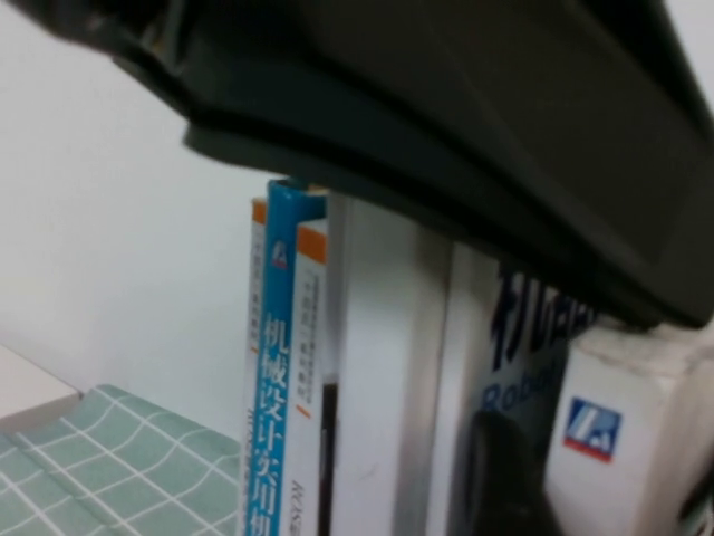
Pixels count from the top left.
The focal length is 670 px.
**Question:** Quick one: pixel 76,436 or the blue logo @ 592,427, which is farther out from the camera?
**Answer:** pixel 76,436

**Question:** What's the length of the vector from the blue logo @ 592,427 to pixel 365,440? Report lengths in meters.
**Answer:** 0.041 meters

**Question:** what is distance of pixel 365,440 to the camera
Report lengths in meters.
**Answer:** 0.118 meters

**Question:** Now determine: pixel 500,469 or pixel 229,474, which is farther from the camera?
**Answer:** pixel 229,474

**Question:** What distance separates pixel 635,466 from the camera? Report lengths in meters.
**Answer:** 0.089 meters

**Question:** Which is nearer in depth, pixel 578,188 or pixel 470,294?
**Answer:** pixel 578,188

